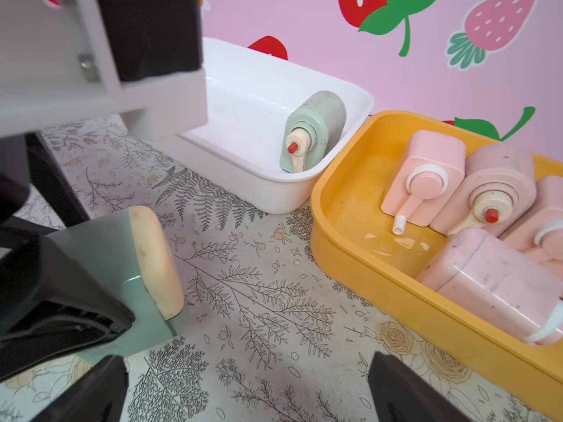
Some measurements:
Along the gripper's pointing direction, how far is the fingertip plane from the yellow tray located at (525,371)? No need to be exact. approx. 2 inches
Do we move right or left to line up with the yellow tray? right
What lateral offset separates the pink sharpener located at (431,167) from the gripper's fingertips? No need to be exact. 7 inches to the right
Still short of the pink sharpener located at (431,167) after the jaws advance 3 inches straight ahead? yes
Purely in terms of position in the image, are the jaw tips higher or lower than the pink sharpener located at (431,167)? lower
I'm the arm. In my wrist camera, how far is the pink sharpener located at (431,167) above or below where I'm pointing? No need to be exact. 1 inch up
